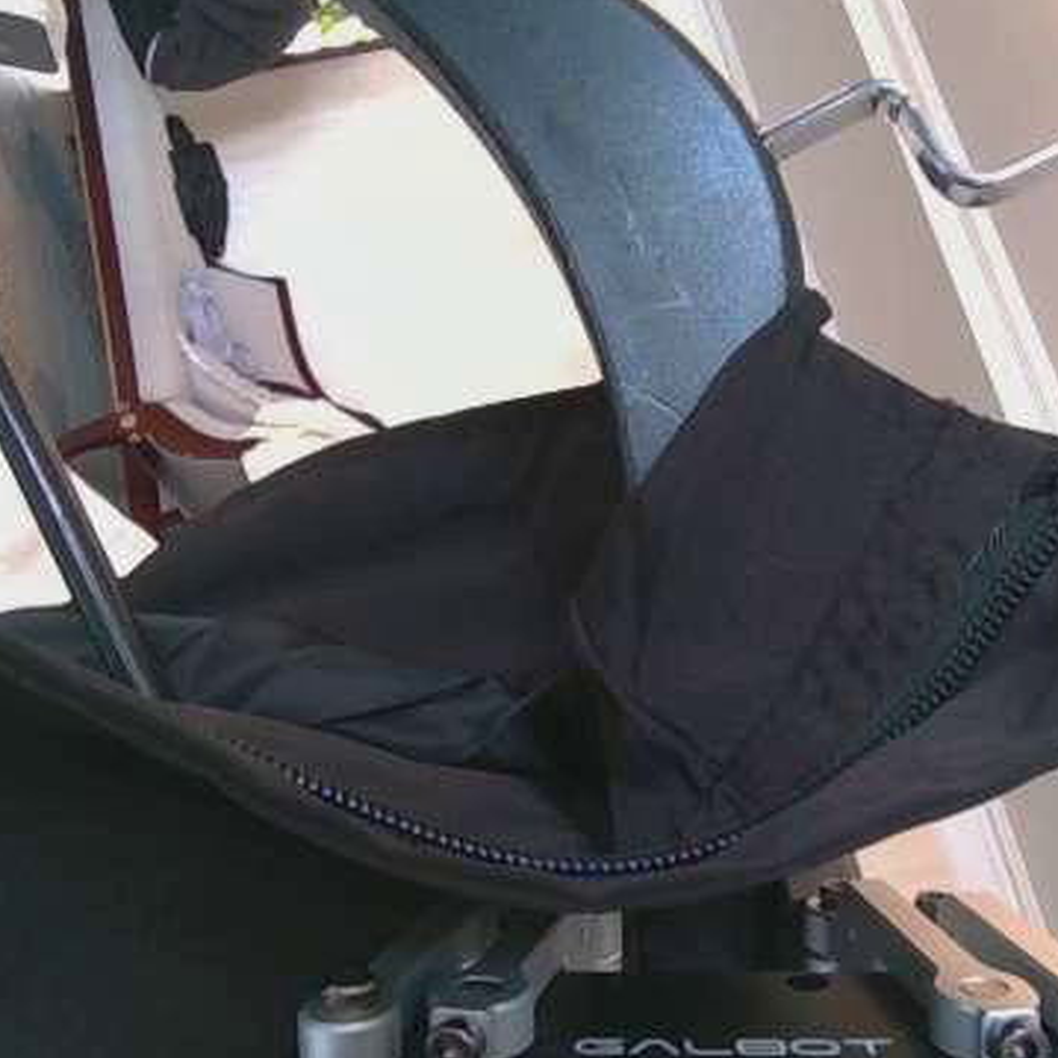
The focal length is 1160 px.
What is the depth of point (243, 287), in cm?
402.5
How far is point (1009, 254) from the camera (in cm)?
313.4
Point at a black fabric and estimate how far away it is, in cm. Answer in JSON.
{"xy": [195, 163], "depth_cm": 403.4}
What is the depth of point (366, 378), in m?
4.09
